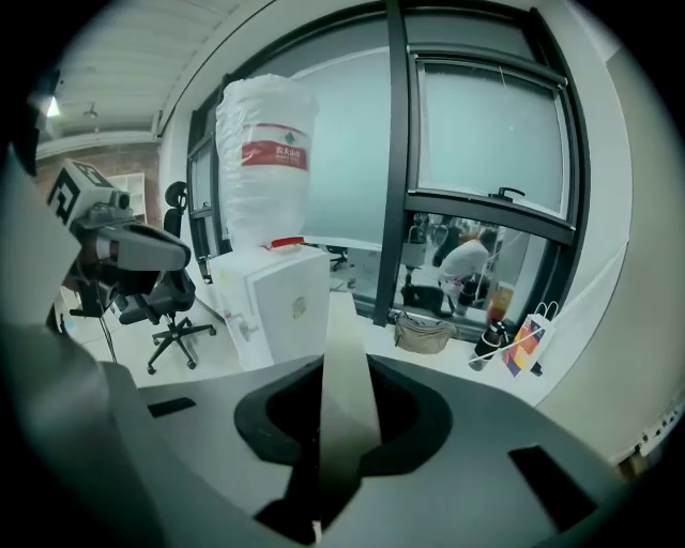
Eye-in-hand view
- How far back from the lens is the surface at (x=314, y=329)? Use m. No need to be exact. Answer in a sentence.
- From the lens, the surface at (x=314, y=329) is about 0.53 m away.
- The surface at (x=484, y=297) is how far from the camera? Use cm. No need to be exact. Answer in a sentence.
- In camera coordinates, the surface at (x=484, y=297) has a depth of 82 cm.
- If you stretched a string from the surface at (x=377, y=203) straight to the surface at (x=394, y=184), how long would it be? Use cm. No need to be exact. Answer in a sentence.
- Measured in 3D, the distance from the surface at (x=377, y=203) to the surface at (x=394, y=184) is 15 cm.
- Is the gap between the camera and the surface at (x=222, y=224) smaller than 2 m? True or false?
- True
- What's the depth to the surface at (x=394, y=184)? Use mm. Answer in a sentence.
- From the viewpoint of this photo, the surface at (x=394, y=184) is 630 mm away.
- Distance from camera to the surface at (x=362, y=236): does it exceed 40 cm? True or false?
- True
